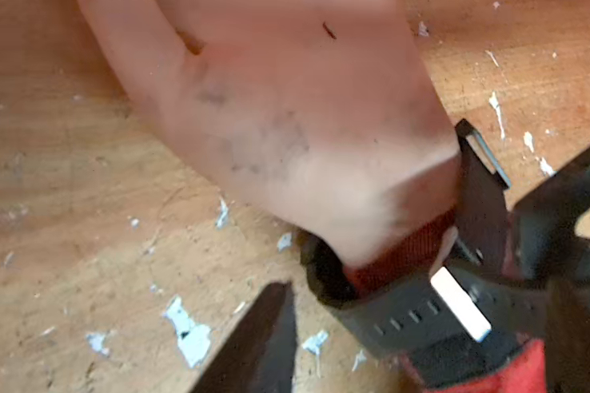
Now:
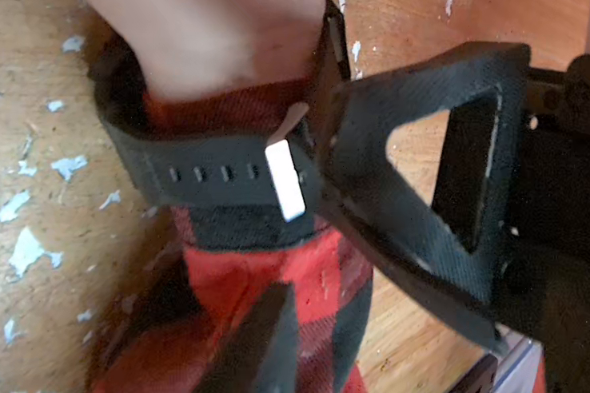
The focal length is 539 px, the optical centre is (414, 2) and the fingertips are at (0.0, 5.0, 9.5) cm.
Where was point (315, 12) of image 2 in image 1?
[447, 141]
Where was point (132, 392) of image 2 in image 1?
out of view
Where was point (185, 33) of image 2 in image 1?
[345, 208]
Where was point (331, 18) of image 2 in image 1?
[470, 136]
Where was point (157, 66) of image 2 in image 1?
[338, 241]
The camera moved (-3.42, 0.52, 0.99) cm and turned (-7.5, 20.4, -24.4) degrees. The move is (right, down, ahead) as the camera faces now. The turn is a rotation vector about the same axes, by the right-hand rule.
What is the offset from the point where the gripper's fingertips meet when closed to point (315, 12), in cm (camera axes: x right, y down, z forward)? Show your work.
Match in image 1: (447, 141)
Lens distortion: small
Without the rotation = (447, 141) rotated by (7.5, -20.4, 24.4) degrees = (209, 35)
Parallax in x = 209 - 315 = -106 px
Pixels from centre = 209 - 414 = -205 px
Depth = (focal length * move right - pixels from centre * move ahead) / parallax = (539 * (-3.42) - (-205) * 0.99) / (-106) = (-1843.38 - (-202.95)) / (-106) = -1640.43 / (-106) = 15.5 cm
Right of the camera = (x - centre x) * depth / focal length = (315 - 414) * 15.5 / 539 = -2.8 cm
Down from the camera = (y - centre y) * depth / focal length = (12 - 2) * 15.5 / 539 = 0.3 cm
Offset = (right, down, depth) - fingertips = (-2.8, 0.3, 15.5) - (0.0, 5.0, 9.5) = (-2.8, -4.7, 6.0) cm
Would the fingertips close on that exact spot? no
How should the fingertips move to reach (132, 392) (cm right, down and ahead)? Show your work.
Match in image 1: out of view, so can't triangulate
Depth by eye: about 15.2 cm
Right of the camera: about -8.0 cm
Down from the camera: about 10.4 cm
Offset = (right, down, depth) - fingertips = (-8.0, 10.4, 15.2) - (0.0, 5.0, 9.5) = (-8.0, 5.4, 5.7) cm
Would the fingertips close on that exact spot? no
